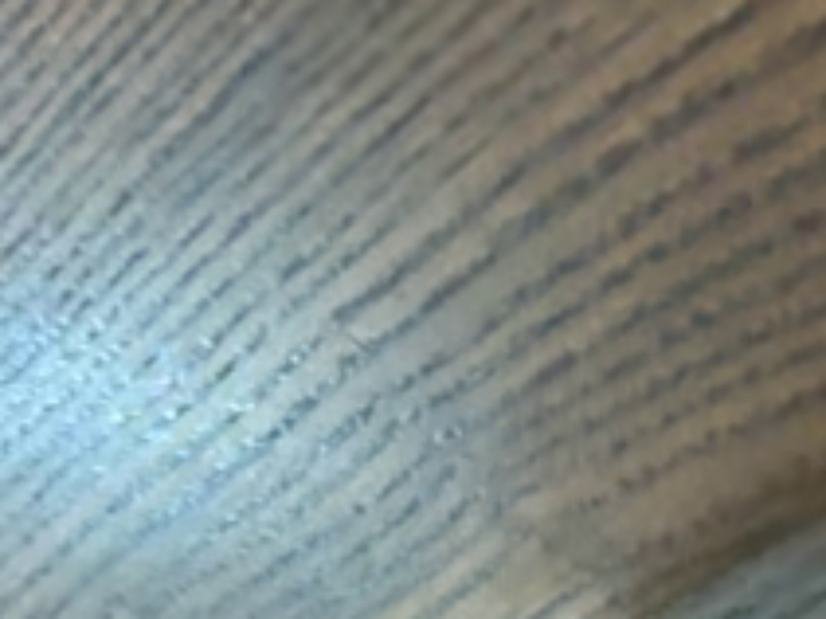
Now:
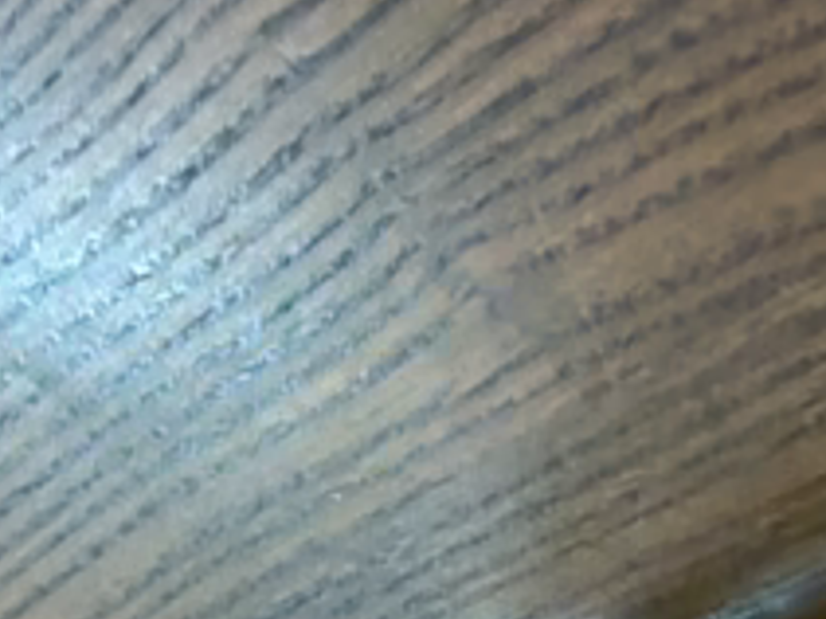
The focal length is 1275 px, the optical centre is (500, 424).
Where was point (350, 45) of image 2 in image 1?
[412, 327]
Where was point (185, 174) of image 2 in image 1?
[270, 436]
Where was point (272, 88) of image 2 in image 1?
[344, 364]
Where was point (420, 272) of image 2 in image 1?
[481, 517]
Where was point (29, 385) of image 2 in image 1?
[130, 617]
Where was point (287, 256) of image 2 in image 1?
[362, 505]
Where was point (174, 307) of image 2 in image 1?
[261, 548]
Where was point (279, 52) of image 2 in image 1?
[351, 335]
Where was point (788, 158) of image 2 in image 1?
[801, 415]
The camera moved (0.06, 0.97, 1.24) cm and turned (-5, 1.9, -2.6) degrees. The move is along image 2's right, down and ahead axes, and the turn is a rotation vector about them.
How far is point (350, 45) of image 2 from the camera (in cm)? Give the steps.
Match in image 1: (412, 327)
Lens distortion: small
Without the rotation = (412, 327) rotated by (5, -1.9, 2.6) degrees = (375, 209)
Shift in y = 209 - 45 = 164 px
Pixels from centre = 209 - 424 = -215 px
Depth = (focal length * move down - pixels from centre * move ahead) / shift = (1275 * 0.97 - (-215) * 1.24) / 164 = (1236.75 - (-266.6)) / 164 = 1503.35 / 164 = 9.2 cm
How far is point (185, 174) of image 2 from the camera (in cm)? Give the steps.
Match in image 1: (270, 436)
Lens distortion: small
Without the rotation = (270, 436) rotated by (5, -1.9, 2.6) degrees = (227, 313)
Shift in y = 313 - 174 = 139 px
Pixels from centre = 313 - 424 = -111 px
Depth = (focal length * move down - pixels from centre * move ahead) / shift = (1275 * 0.97 - (-111) * 1.24) / 139 = (1236.75 - (-137.64)) / 139 = 1374.39 / 139 = 9.9 cm
